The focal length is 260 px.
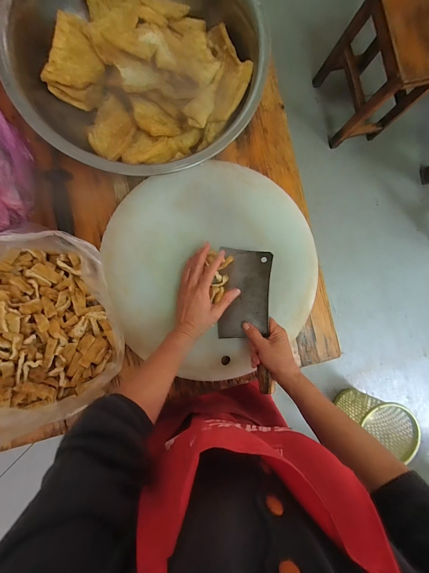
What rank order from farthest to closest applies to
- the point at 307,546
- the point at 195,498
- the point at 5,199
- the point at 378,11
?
the point at 378,11 > the point at 5,199 > the point at 195,498 > the point at 307,546

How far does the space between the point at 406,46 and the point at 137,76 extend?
109.1 centimetres

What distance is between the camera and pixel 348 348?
1373mm

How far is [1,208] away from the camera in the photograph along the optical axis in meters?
0.393

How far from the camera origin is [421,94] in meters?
1.146

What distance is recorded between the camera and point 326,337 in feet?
1.748

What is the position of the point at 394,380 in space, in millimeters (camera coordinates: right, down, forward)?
(977, 507, 1392)

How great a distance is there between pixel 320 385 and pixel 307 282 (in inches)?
45.11

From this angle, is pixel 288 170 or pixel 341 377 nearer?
pixel 288 170

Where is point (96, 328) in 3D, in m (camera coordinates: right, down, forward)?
(-0.210, 0.075, 0.453)

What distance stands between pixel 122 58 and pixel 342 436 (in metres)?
0.640

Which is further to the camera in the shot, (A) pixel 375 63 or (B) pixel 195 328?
(A) pixel 375 63

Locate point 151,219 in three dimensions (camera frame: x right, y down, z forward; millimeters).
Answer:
(-118, -125, 479)

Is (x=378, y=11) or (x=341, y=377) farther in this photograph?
(x=341, y=377)

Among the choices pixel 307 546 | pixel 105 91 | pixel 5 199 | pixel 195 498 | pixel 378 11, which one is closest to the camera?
pixel 307 546

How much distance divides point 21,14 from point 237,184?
1.369 feet

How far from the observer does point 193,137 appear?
47.0 cm

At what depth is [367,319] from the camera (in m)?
1.366

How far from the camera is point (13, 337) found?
1.271 feet

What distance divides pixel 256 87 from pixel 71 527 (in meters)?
0.581

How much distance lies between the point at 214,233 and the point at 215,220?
26 millimetres

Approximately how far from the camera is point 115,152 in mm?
428

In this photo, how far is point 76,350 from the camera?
1.434 ft
